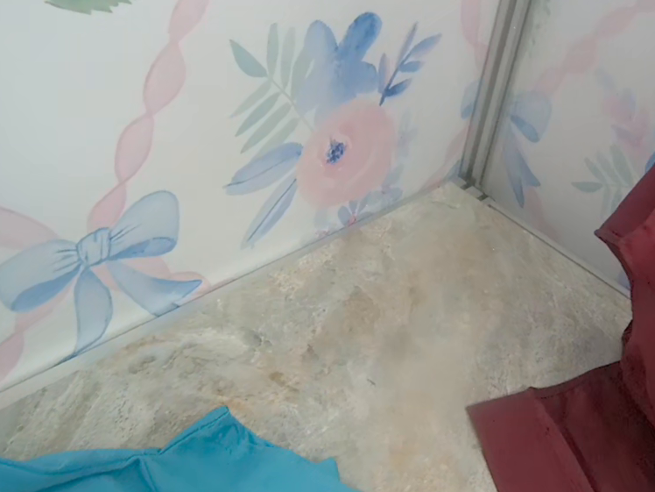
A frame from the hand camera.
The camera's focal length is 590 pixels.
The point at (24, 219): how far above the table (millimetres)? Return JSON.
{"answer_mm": 116}
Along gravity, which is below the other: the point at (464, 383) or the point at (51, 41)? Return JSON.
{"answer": "point at (464, 383)"}
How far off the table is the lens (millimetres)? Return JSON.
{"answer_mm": 401}
